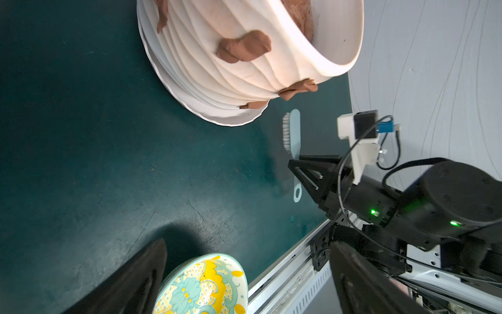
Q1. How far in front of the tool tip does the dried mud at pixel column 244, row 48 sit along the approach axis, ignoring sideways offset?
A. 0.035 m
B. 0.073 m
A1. B

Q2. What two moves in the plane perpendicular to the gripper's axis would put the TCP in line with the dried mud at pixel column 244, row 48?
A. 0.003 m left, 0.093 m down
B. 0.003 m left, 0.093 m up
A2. B

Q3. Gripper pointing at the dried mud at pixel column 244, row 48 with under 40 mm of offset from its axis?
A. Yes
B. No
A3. B

